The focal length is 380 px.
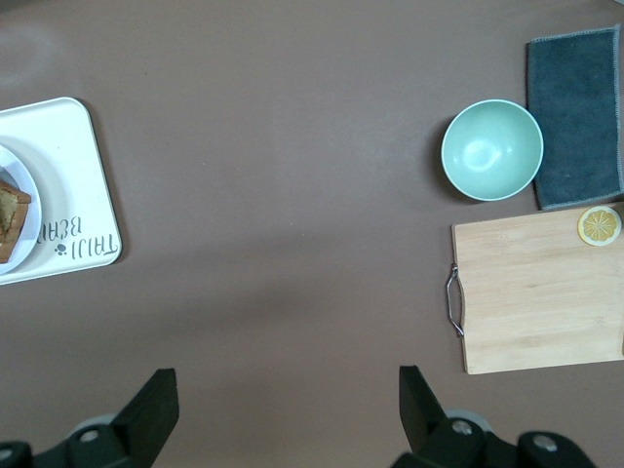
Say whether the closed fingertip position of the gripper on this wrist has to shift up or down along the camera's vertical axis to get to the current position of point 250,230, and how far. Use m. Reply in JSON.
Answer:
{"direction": "up", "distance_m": 0.067}

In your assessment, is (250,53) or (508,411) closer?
(250,53)

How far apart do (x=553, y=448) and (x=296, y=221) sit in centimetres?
50.3

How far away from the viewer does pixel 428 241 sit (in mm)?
574

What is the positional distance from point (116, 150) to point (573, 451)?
0.645 m

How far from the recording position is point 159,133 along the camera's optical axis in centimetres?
57.8

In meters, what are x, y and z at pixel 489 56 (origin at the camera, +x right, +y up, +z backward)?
(0.253, 0.258, -0.538)

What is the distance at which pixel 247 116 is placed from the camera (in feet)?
1.862

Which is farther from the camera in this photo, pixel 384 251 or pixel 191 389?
pixel 191 389

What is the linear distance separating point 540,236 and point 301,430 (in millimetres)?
484

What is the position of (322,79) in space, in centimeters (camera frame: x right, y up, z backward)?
(1.2, 23.0, -55.5)

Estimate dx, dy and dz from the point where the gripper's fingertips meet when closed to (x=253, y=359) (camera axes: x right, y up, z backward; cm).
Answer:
(-8.9, -14.2, -44.9)

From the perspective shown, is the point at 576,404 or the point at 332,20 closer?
the point at 332,20

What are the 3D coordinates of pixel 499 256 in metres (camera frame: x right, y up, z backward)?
(0.277, -0.032, -0.560)

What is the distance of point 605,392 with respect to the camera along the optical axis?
0.581 meters

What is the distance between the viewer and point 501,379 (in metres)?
0.589

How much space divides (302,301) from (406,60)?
392 mm

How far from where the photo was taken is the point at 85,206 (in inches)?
23.42

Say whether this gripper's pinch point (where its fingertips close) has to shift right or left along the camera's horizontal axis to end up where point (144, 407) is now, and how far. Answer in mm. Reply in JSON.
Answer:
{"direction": "left", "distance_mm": 44}

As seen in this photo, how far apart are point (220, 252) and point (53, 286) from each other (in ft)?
0.955

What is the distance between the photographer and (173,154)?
0.581 m

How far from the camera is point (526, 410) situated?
593 mm

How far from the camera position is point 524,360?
0.577 metres

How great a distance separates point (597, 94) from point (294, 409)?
659 millimetres

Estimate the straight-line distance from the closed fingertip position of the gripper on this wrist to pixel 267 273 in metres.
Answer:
0.435
